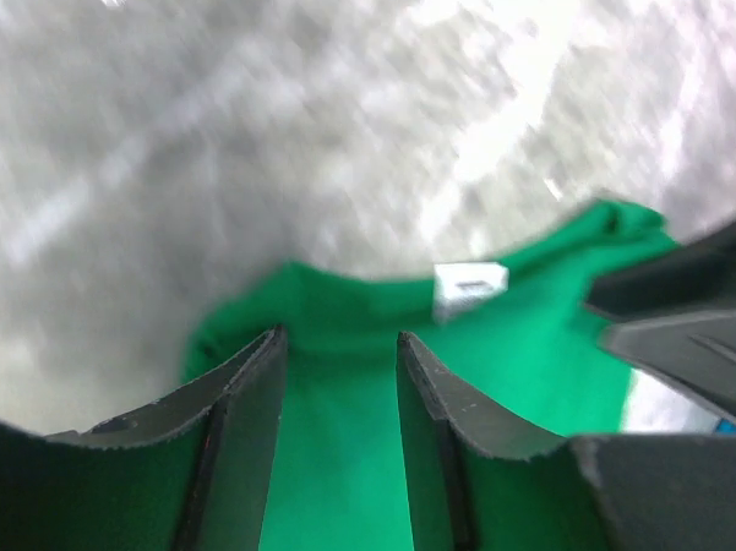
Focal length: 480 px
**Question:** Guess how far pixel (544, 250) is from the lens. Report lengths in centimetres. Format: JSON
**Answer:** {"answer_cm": 21.8}

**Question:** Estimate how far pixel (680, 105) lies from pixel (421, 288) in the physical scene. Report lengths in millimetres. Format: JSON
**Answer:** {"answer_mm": 167}

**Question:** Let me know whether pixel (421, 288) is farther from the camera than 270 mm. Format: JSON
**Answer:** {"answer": false}

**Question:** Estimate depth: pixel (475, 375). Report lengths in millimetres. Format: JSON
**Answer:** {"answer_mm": 208}

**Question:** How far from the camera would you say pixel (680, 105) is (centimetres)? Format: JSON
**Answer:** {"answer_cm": 23.7}

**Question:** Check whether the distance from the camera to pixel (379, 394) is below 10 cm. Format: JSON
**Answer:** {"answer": false}

